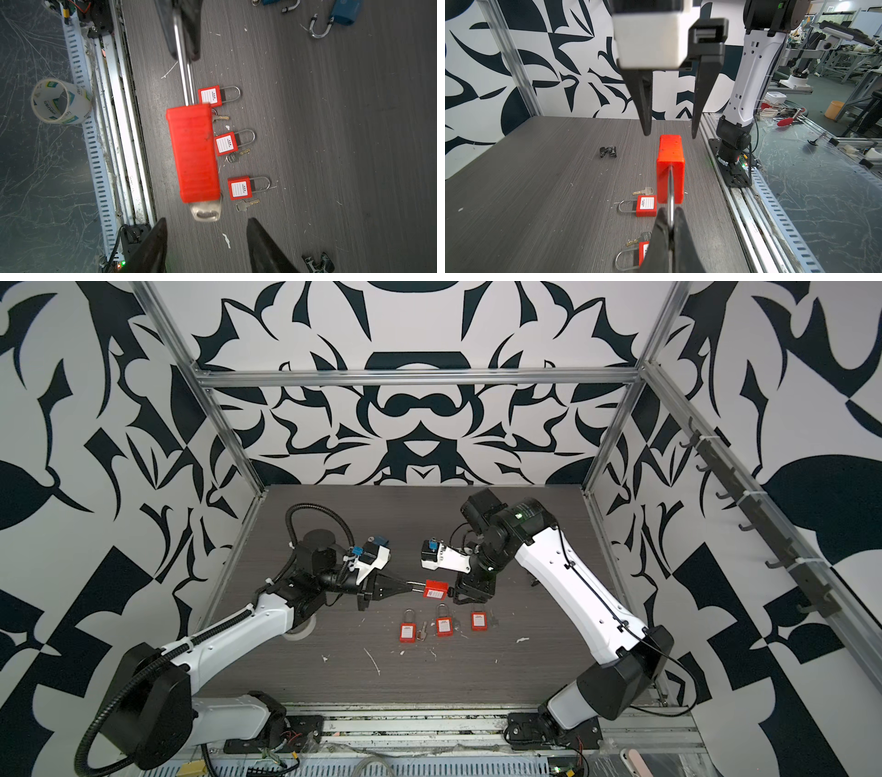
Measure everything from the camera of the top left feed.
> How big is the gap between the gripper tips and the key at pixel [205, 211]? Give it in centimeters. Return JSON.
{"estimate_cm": 1.9}
